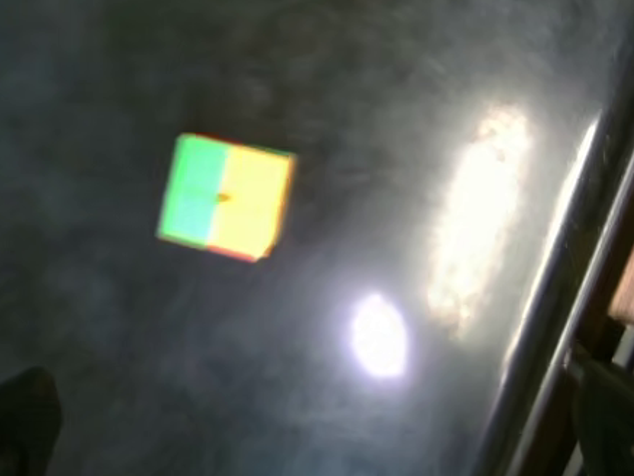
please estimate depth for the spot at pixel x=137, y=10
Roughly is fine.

Roughly 250 millimetres.

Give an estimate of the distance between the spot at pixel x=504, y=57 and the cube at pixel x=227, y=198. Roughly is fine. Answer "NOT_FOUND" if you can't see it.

Roughly 157 millimetres.

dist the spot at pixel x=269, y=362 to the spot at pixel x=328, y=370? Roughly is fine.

Roughly 36 millimetres.

